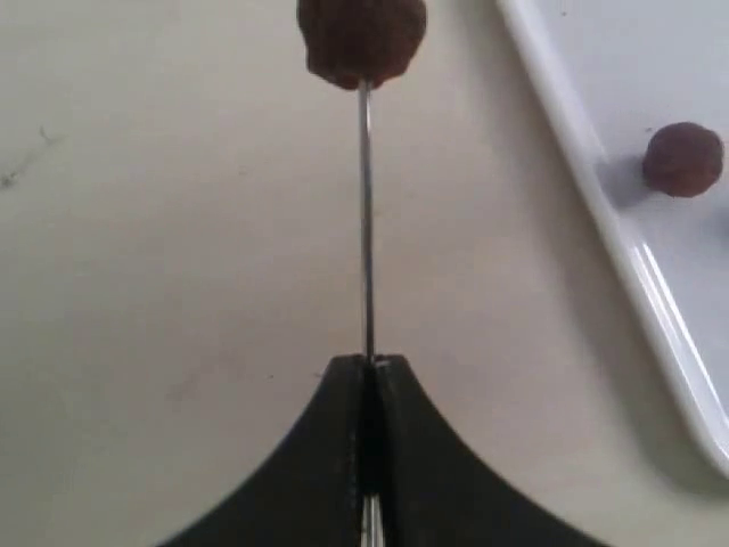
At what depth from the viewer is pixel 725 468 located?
0.194 meters

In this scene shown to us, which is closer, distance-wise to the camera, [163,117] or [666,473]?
[666,473]

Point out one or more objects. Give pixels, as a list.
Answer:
- metal skewer [365, 229]

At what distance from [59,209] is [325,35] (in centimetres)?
16.4

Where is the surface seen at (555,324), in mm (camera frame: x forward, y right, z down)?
(210, 72, 28)

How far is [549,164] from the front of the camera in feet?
0.734

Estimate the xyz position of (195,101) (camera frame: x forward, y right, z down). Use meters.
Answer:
(0.226, -0.067, -0.059)

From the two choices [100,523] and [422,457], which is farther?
[100,523]

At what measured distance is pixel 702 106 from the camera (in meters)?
0.229

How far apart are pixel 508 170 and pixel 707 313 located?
0.297ft

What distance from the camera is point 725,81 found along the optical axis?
0.232 meters

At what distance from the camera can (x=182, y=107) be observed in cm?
22.6

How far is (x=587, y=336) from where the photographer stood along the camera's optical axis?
0.687 feet

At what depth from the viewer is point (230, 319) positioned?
208 mm

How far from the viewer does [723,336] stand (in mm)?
209

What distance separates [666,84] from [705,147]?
0.045 meters

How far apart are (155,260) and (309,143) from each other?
74 mm

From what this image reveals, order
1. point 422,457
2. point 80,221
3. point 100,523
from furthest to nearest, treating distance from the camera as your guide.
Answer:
point 80,221, point 100,523, point 422,457
